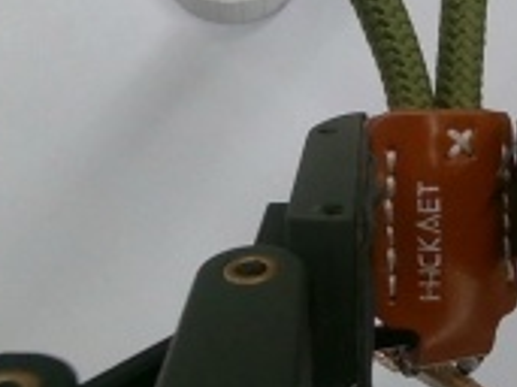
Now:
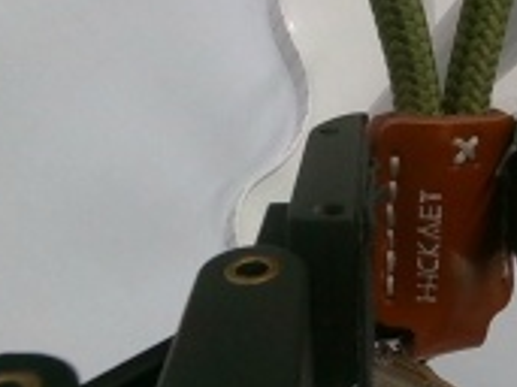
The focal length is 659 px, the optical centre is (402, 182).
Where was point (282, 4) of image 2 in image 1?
out of view
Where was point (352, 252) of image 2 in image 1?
on the gripper
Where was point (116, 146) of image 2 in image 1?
out of view
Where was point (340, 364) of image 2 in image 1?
on the gripper
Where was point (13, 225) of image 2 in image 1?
out of view
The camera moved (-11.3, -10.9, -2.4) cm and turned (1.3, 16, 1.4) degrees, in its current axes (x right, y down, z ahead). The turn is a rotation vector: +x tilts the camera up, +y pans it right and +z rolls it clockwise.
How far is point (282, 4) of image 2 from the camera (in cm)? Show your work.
Match in image 1: out of view, so can't triangulate
Depth ≈ 31.6 cm
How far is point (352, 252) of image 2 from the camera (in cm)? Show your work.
Match in image 1: it moves with the camera, so can't triangulate
Depth ≈ 7.9 cm
